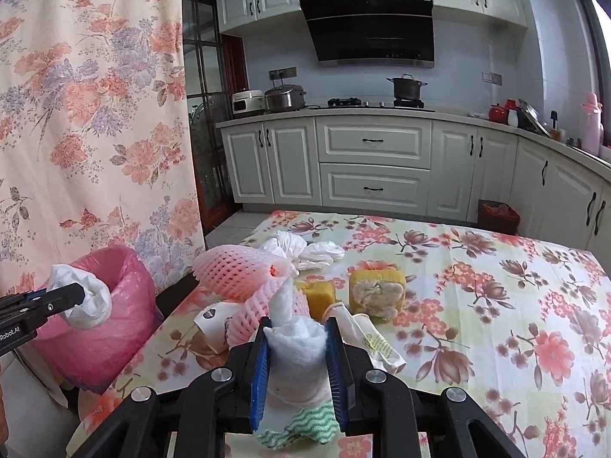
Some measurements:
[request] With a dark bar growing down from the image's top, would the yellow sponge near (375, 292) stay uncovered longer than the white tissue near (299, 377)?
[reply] no
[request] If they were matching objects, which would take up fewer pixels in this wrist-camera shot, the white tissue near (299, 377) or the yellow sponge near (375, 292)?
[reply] the yellow sponge
